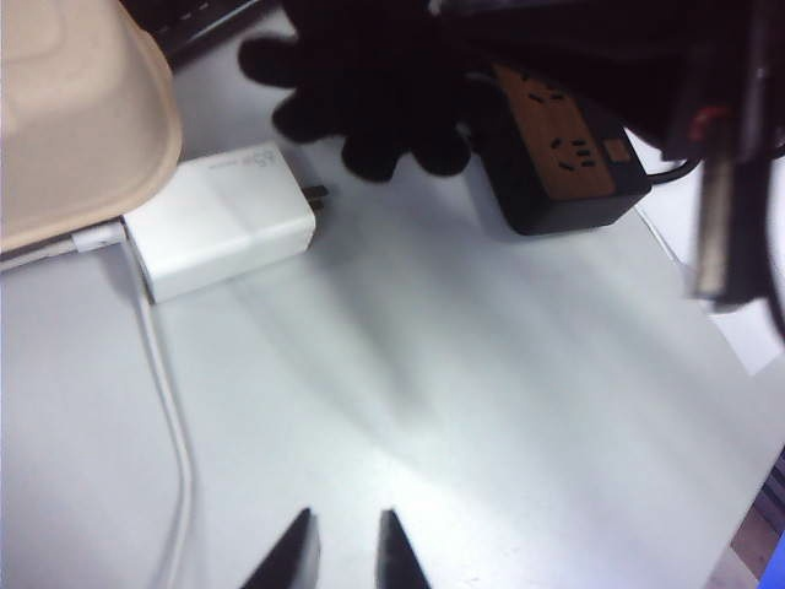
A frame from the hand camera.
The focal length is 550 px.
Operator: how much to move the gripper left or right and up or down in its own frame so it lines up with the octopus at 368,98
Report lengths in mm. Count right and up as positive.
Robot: -5, 44
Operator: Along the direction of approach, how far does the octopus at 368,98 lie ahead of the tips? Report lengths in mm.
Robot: 147
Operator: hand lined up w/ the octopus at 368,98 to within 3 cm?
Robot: no
